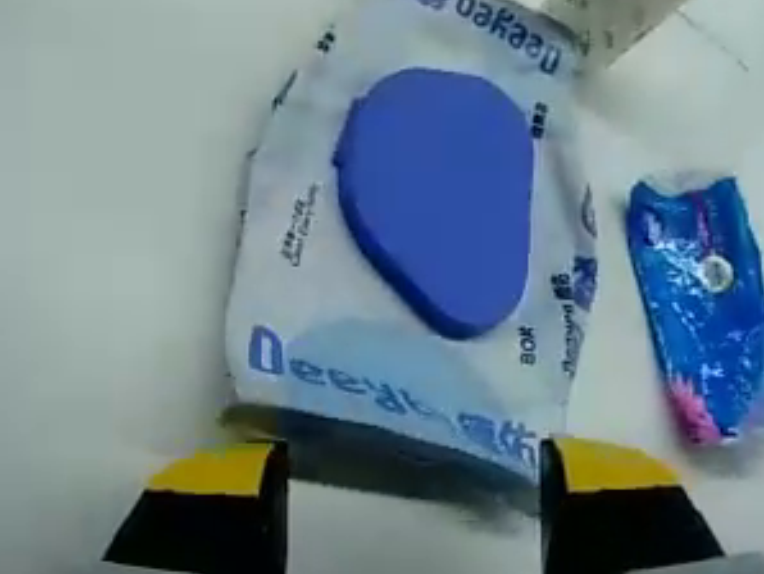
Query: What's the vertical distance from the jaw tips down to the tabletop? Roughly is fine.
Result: 2 cm.
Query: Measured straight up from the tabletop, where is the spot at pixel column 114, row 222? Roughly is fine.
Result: 0 cm.
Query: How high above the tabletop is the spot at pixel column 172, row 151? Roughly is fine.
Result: 0 cm.
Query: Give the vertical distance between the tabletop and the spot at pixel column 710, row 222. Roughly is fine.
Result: 2 cm.
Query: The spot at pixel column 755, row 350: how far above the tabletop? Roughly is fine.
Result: 2 cm.
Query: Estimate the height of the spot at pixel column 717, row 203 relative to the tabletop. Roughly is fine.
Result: 3 cm.
